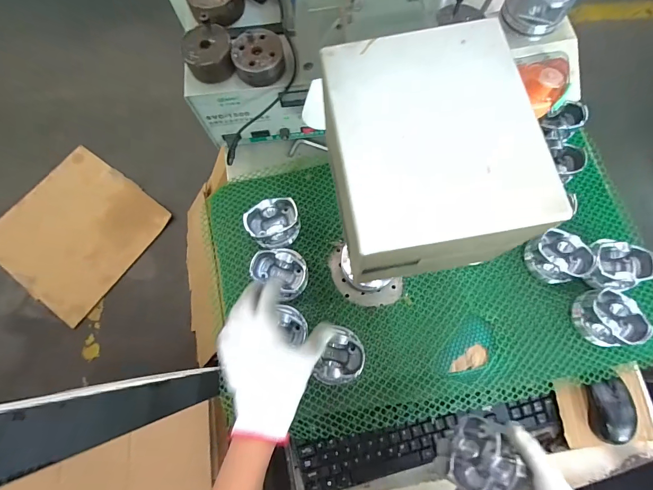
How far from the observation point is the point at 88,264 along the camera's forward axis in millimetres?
1440

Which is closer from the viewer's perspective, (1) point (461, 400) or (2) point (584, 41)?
(1) point (461, 400)

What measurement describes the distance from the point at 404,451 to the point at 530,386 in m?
0.221

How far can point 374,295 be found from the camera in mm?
544

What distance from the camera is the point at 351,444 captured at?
1.833 feet

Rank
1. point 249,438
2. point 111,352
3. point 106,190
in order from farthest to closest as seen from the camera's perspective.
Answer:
1. point 106,190
2. point 111,352
3. point 249,438

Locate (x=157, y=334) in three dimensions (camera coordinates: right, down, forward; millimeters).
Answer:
(-664, 352, 1347)

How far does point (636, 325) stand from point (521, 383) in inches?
7.11

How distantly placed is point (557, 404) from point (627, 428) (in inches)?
3.61

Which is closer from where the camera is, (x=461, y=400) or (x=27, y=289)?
(x=461, y=400)

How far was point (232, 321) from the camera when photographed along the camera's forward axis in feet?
1.289

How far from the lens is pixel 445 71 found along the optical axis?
0.578ft

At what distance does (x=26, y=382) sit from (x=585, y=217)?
5.633ft

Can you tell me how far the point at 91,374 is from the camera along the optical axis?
1.256 meters

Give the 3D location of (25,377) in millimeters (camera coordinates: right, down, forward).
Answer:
(-1077, 473, 1228)

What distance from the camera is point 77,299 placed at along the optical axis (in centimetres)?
139.9

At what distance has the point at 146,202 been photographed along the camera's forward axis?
141.4 cm

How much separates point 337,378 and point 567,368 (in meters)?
0.348

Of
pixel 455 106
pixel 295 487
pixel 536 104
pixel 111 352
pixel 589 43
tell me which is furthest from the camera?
pixel 589 43

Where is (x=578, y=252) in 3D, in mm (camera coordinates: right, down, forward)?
(381, 11, 521)

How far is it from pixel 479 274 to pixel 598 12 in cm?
198.2

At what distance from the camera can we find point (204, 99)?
52.3 centimetres
